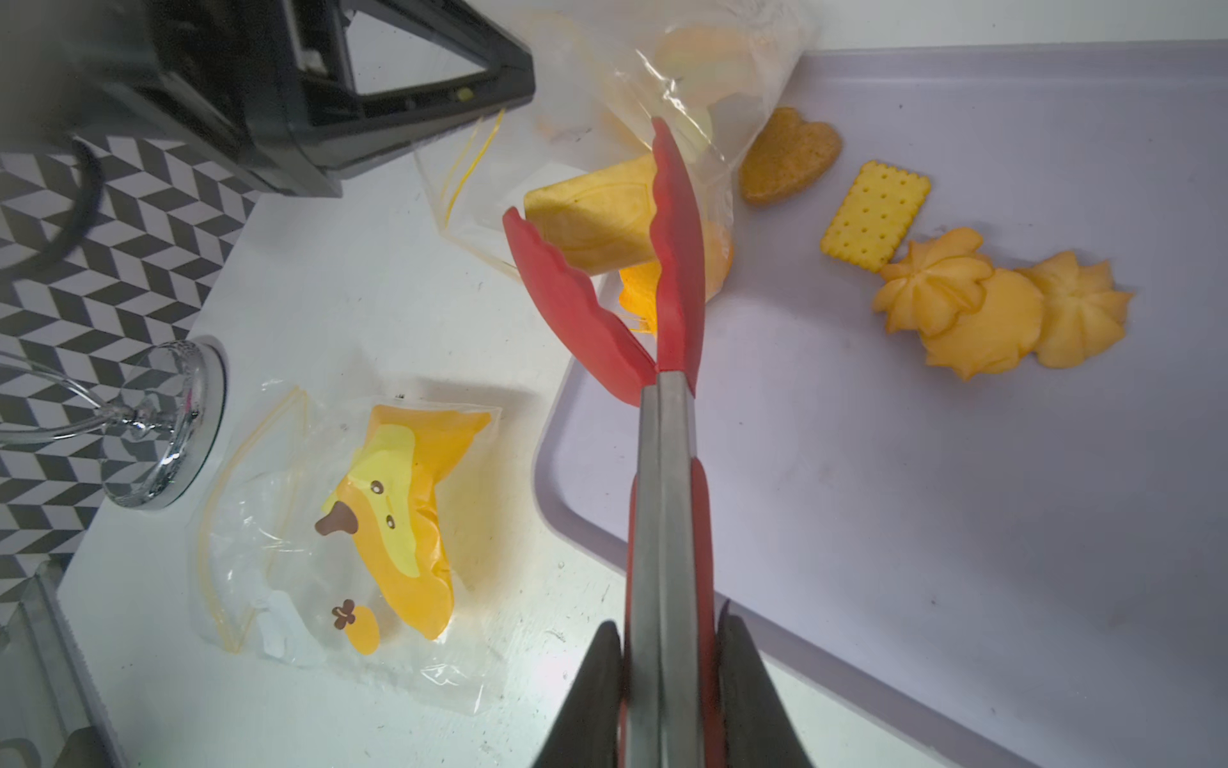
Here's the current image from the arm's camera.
<question>If each half of the frame held a separate inventory, which half's inventory, left or right, would be missing the yellow rectangular cookie at 876,214?</question>
<answer>left</answer>
<question>Rotating the image by a full turn, which half holds the yellow rectangular cookie at 876,214, left or right?</question>
<answer>right</answer>
